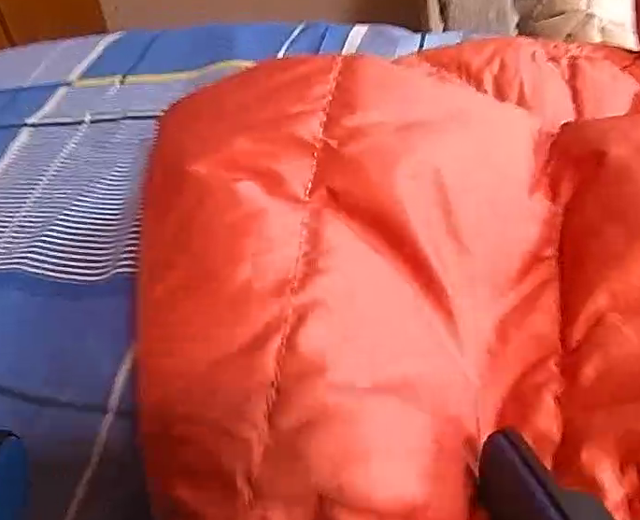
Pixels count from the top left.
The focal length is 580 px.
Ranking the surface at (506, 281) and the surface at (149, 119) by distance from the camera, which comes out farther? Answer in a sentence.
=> When the surface at (506, 281) and the surface at (149, 119) are compared by camera distance, the farther is the surface at (149, 119).
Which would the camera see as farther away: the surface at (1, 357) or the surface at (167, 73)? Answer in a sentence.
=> Of the surface at (1, 357) and the surface at (167, 73), the camera is farther from the surface at (167, 73).
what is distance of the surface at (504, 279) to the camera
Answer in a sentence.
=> The distance from the camera to the surface at (504, 279) is 13.9 cm.
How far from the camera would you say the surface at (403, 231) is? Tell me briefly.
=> The depth of the surface at (403, 231) is 13.0 cm.
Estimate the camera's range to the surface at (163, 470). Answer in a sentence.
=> The distance from the camera to the surface at (163, 470) comes out to 11.5 cm.
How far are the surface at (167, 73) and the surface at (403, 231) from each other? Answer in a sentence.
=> In the real scene, the surface at (167, 73) and the surface at (403, 231) are separated by 23.3 cm, point to point.
